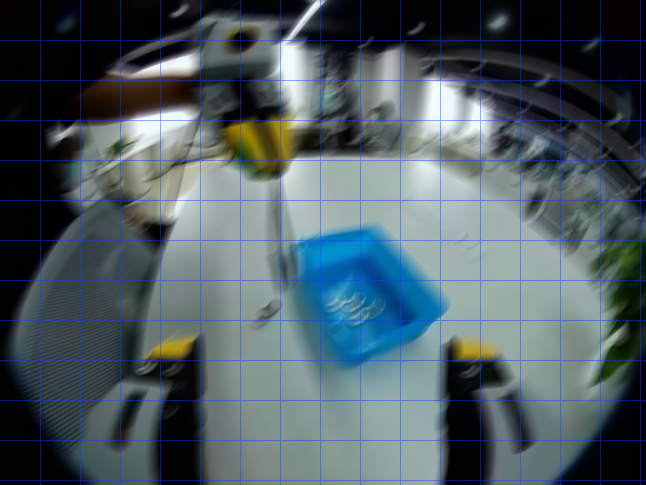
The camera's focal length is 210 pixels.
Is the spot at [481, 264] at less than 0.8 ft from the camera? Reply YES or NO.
NO
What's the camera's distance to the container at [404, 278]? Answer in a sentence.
The estimated depth of the container at [404, 278] from the camera is 0.8 ft.
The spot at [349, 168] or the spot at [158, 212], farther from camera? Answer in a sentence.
Of the spot at [349, 168] and the spot at [158, 212], the more remote from the camera is the spot at [158, 212].
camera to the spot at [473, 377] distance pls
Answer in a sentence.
The spot at [473, 377] has a depth from the camera of 0.2 ft.
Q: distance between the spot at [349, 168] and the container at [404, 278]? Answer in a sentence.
The distance separating the spot at [349, 168] and the container at [404, 278] is roughly 1.9 ft.
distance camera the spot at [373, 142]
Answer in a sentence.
The scene depth at the spot at [373, 142] is 7.0 ft.
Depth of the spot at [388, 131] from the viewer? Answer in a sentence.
The distance from the camera to the spot at [388, 131] is 6.6 ft.
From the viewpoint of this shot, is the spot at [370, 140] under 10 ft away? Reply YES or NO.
YES
